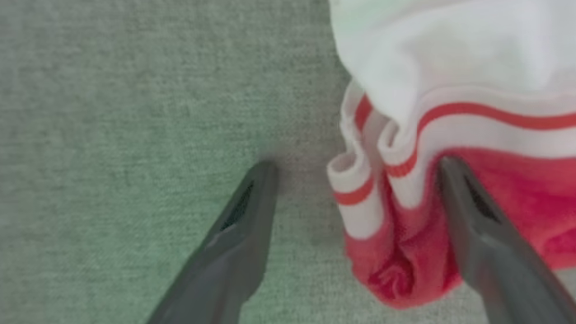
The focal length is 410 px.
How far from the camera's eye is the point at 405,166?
96 millimetres

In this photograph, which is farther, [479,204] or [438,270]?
[438,270]

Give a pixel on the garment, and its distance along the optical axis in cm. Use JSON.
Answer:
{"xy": [384, 254], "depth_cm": 10.7}

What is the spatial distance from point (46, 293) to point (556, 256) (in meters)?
0.149

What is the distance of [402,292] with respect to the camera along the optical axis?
0.112m

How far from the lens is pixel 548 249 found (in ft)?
0.362

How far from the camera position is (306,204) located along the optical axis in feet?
0.384

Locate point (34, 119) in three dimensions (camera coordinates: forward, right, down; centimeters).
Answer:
(11.5, -6.5, -1.2)

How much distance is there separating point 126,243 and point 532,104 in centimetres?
11.7

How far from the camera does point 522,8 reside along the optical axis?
0.083 meters

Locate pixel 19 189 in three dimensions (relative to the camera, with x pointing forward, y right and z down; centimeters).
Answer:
(12.1, -7.1, 0.7)

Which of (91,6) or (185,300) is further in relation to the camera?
(91,6)

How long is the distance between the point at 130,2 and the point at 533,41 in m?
0.100

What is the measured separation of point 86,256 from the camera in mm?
127

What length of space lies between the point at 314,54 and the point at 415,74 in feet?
0.092

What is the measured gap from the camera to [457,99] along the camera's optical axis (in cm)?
9.5

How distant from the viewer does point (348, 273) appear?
124mm
